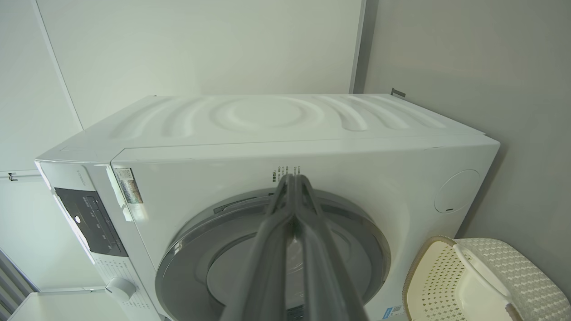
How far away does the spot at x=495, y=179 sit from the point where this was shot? ~43.3 centimeters
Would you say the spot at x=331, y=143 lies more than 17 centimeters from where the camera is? yep
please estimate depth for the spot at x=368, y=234 ~37.8 centimeters
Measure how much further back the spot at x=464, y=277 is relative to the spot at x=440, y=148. ~10.7 centimeters
